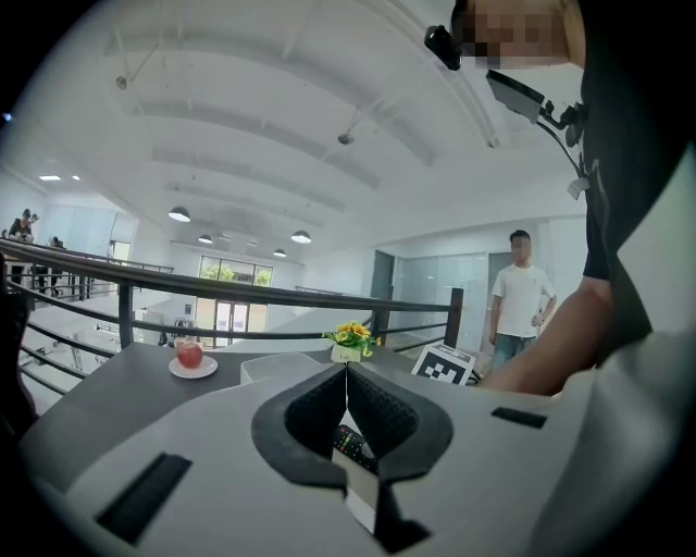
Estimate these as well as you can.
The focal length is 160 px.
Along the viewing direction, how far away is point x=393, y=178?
3.56m.
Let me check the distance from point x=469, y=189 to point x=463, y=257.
2.27m.
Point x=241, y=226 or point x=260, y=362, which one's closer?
Point x=260, y=362.
